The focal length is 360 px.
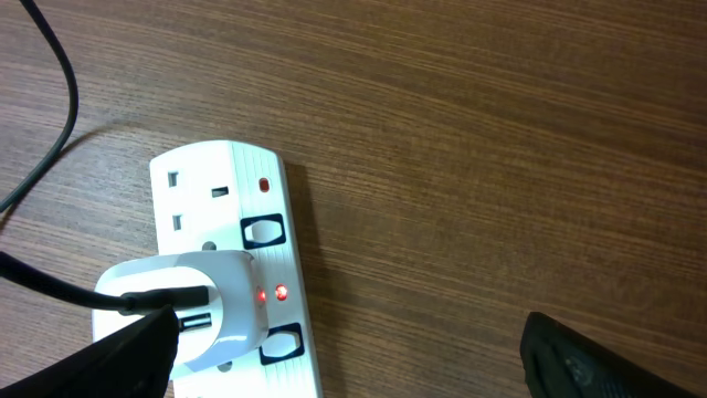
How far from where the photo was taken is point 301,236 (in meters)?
0.198

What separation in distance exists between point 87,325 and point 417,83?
229 millimetres

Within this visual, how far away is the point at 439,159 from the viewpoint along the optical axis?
20.1cm

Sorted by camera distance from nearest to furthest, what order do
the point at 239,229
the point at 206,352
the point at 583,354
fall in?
the point at 583,354
the point at 206,352
the point at 239,229

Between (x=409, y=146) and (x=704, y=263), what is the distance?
0.166 meters

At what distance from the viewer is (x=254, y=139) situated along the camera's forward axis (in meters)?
0.207

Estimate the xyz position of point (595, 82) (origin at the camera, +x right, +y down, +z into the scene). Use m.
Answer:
(0.141, -0.066, 0.204)

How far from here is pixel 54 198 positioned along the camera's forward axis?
207 mm

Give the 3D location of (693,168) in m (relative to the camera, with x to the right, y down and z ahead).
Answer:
(0.188, -0.016, 0.194)

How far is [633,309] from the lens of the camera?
18.5 cm

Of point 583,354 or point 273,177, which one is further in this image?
point 273,177

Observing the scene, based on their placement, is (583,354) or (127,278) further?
(127,278)

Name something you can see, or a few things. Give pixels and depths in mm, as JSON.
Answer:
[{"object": "red light", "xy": [282, 292], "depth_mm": 174}, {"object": "strip", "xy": [233, 199], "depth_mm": 178}, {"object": "white plug adapter", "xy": [240, 302], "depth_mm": 142}]

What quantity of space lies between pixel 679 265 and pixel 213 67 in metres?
0.282

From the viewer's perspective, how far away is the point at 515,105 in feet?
0.670

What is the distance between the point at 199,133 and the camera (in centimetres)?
20.9

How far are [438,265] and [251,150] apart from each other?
11.5 centimetres

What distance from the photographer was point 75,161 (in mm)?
210
